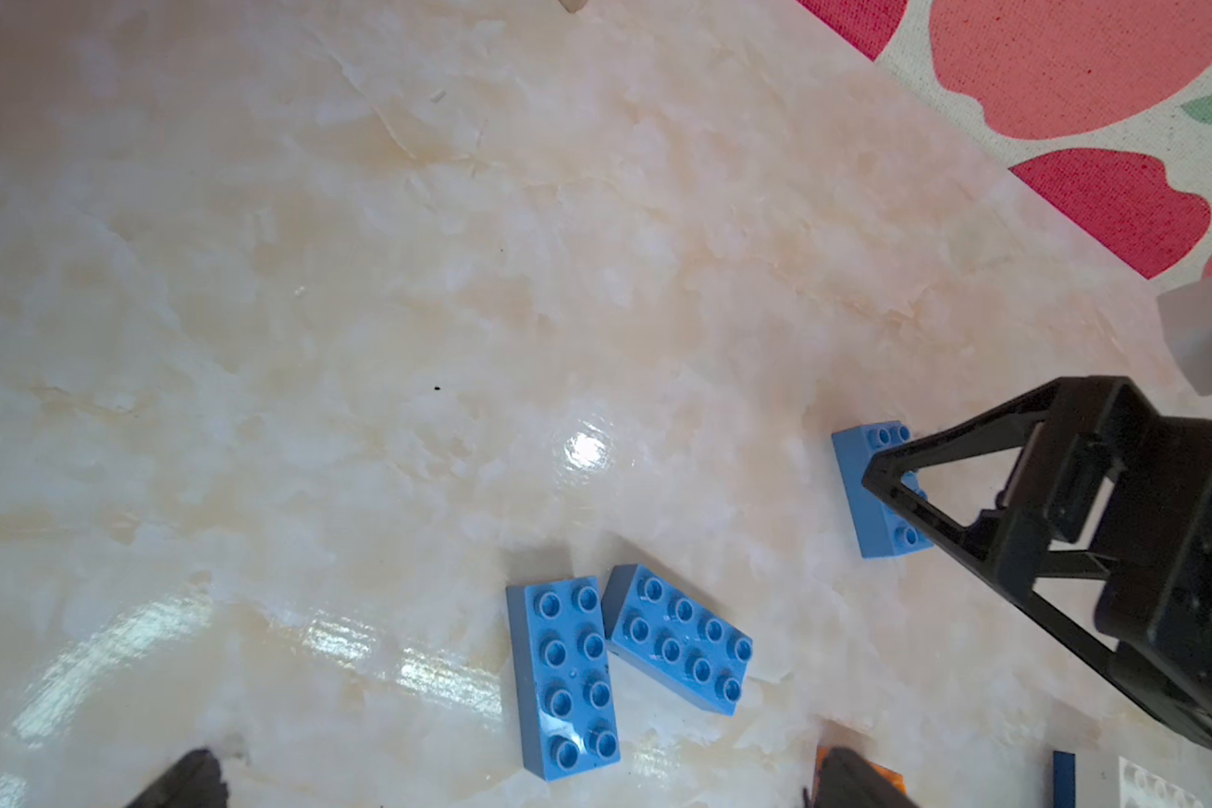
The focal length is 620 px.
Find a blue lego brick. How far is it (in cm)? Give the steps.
Pixel: (668, 635)
Endpoints: (649, 676), (699, 603)
Size in pixels = √((699 - 649)² + (676 - 603)²) = 88 px
True size ≈ 3.4 cm
Distance from the camera = focal length × true size / size in pixels = 620 × 3.4 / 88 = 24.0 cm
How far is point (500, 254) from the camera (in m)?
0.284
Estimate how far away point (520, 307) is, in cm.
28.1
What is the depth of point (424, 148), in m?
0.281
